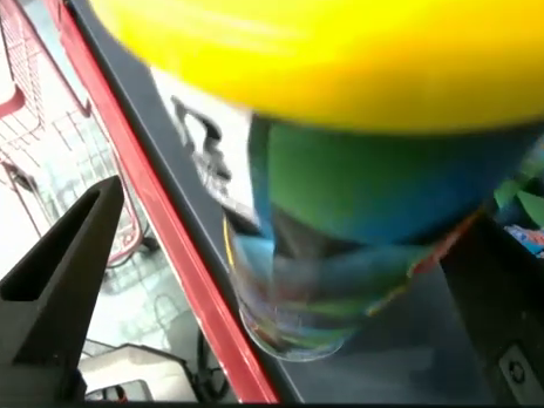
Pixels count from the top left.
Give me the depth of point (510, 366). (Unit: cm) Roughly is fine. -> 8 cm
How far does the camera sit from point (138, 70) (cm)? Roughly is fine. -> 32 cm
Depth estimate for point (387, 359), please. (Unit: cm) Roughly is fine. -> 21 cm
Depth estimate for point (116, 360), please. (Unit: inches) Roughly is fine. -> 35 in
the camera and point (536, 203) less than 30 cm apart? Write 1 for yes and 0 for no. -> 1
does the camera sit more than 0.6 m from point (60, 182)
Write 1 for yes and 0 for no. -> 1
